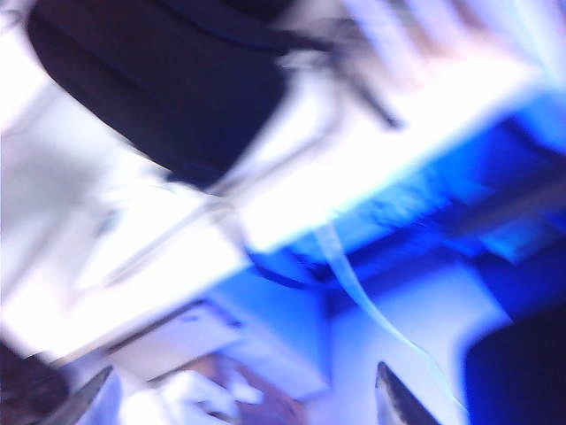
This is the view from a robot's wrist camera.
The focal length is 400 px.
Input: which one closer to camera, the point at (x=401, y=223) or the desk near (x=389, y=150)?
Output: The desk near (x=389, y=150).
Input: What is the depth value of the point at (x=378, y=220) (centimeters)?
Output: 133.7 cm.
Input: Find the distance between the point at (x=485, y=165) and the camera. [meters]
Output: 0.815 m.
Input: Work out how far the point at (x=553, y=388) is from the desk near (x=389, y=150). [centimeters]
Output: 36.7 cm.
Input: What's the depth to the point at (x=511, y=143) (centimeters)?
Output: 80.3 cm.
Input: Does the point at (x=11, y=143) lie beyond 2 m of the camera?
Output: No.
